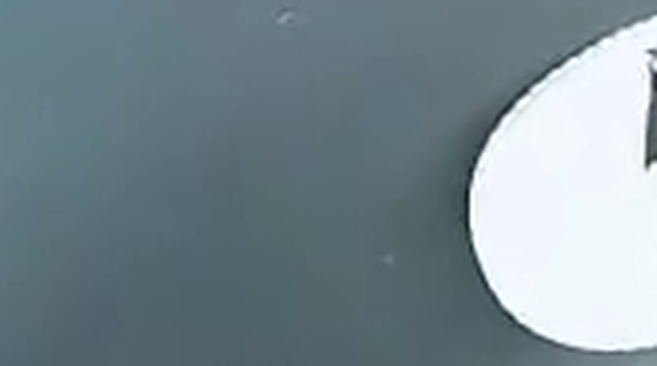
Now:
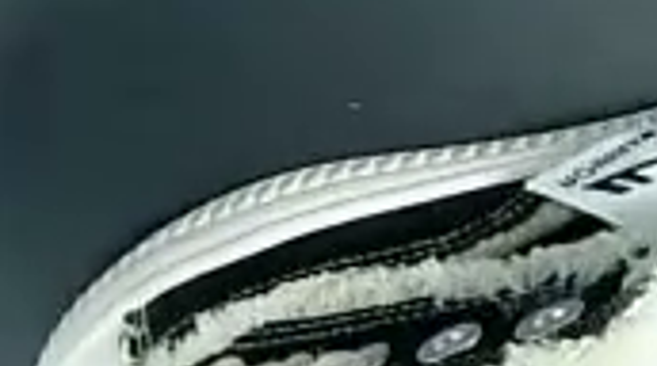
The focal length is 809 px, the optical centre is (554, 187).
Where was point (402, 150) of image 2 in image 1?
out of view
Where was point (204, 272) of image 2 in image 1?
out of view
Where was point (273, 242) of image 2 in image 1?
out of view
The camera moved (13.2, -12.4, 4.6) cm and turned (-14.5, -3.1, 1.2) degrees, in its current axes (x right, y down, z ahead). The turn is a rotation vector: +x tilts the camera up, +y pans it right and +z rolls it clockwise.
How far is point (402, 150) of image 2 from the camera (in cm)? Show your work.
Same point in image 1: out of view, so can't triangulate
Depth by eye ≈ 19.6 cm
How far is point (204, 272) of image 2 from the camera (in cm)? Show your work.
Same point in image 1: out of view, so can't triangulate
Depth by eye ≈ 17.0 cm
